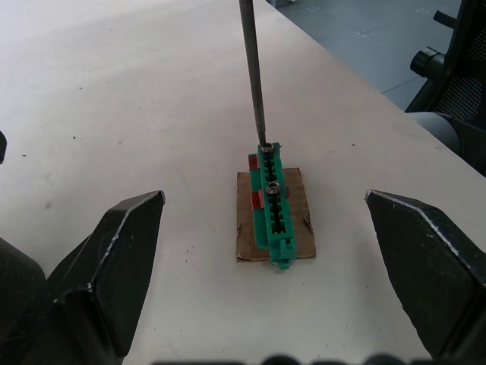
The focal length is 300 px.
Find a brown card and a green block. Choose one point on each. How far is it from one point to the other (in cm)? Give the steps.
Brown card: pixel (247, 250), depth ≈ 10.6 cm
Green block: pixel (272, 220), depth ≈ 10.0 cm
Gap across the image ≈ 1.4 cm
Depth gap = 10.6 - 10.0 = 0.6 cm
Total distance = √(gap across the image² + depth gap²) = √(1.4² + 0.6²) = 1.5 cm
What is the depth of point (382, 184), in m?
0.118
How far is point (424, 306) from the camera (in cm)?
7.0
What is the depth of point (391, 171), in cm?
12.2
